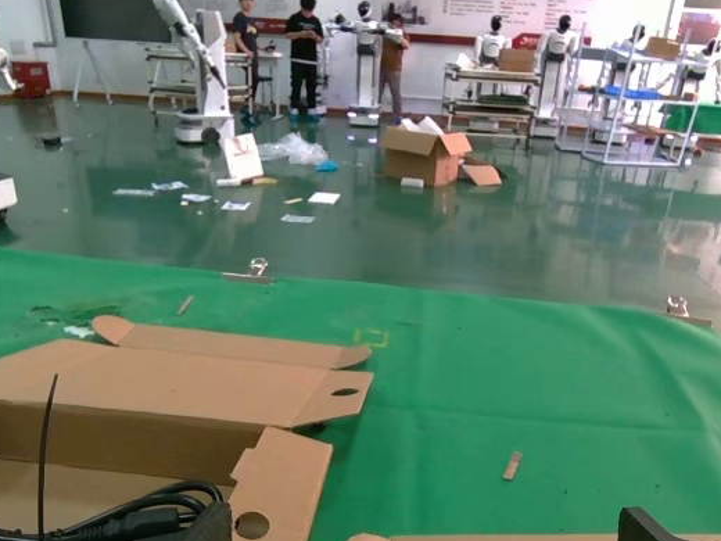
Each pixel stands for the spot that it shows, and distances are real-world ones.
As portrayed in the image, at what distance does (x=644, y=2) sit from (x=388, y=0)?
8.589 feet

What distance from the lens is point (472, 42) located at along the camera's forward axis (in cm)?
584.9

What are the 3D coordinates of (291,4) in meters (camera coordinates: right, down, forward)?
(-0.756, -2.952, 6.153)

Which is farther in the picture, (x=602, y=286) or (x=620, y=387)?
(x=602, y=286)

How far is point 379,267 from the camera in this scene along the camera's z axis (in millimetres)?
2920

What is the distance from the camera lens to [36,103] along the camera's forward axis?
641.6cm

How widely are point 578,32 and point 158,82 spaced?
457.6cm

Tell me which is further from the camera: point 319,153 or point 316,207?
point 319,153

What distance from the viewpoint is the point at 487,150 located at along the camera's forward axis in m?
5.309

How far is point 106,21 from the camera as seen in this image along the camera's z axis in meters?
6.105

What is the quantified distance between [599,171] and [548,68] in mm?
1393

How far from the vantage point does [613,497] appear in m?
0.404

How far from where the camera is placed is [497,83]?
5.394 metres

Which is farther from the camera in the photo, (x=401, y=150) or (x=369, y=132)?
(x=369, y=132)

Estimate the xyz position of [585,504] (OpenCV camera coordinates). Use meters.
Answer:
(0.171, 0.178, 0.397)

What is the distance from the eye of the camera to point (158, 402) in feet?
1.388

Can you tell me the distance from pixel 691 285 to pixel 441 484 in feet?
9.110
